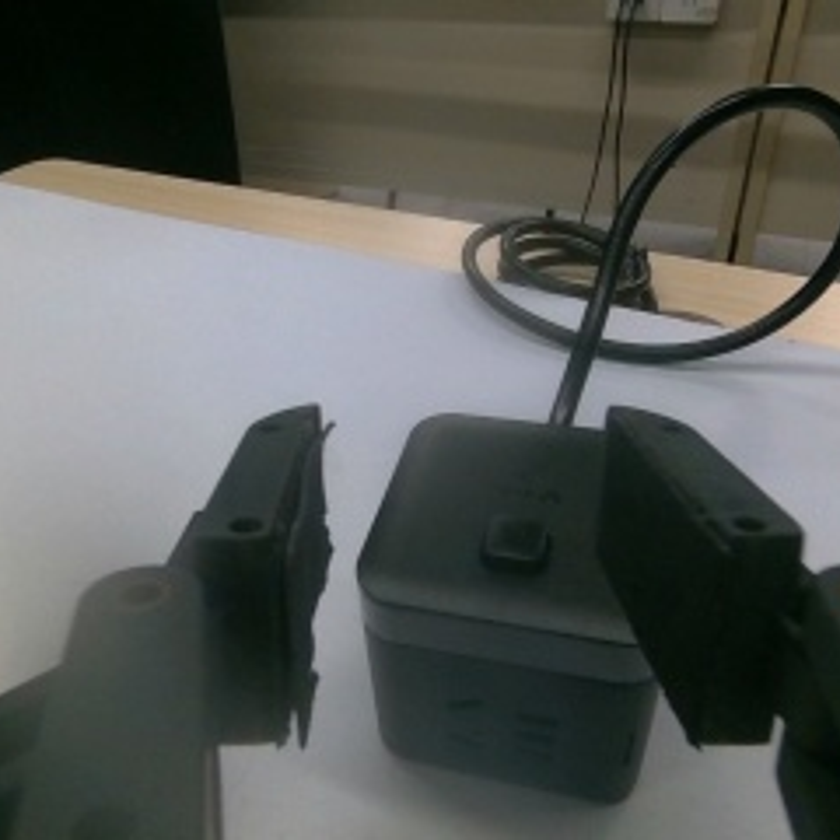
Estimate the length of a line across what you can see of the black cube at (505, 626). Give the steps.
Real span ≈ 8.2 cm
Edge pixels: (477, 417), (527, 785)
Apparent span = sqrt((527 - 477)^2 + (785 - 417)^2) = 371 px
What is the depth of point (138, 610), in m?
0.067
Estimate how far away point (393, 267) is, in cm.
37.9
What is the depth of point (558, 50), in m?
1.304
